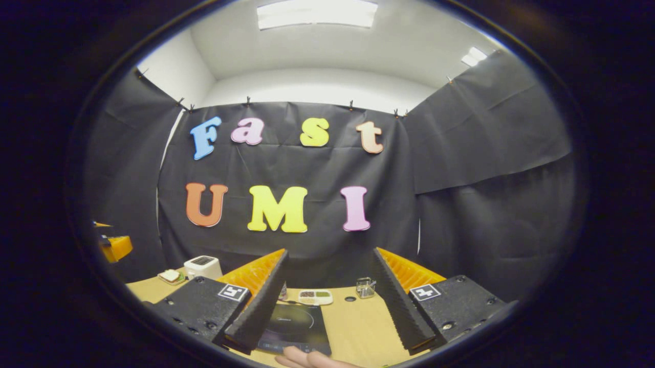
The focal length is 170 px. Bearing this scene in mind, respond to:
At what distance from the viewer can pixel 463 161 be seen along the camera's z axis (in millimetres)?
621

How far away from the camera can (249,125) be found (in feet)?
3.466

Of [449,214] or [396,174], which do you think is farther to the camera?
[396,174]

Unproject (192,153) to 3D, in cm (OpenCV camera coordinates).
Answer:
(-103.4, -29.2, 90.2)

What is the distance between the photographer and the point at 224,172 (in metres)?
0.929

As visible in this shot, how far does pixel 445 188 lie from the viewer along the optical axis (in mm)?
740

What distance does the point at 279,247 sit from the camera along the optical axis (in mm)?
867

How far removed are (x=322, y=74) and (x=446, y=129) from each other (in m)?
1.988

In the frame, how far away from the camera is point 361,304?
53.6 cm

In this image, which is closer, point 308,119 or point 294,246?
point 294,246

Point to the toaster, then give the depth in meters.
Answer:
(203, 266), 0.516 meters

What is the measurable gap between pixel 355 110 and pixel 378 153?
1.685 ft

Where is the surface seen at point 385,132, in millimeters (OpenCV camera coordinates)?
(444, -491, 1184)

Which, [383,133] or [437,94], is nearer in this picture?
[437,94]

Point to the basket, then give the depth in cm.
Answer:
(364, 287), 63.2 cm

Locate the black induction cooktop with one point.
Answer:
(296, 322)

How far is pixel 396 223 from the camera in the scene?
95.8 centimetres

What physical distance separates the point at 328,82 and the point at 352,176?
5.536 ft

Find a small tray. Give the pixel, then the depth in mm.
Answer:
(315, 297), 611 mm

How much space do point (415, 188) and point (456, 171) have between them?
36.6cm

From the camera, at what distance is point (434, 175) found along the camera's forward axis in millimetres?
839
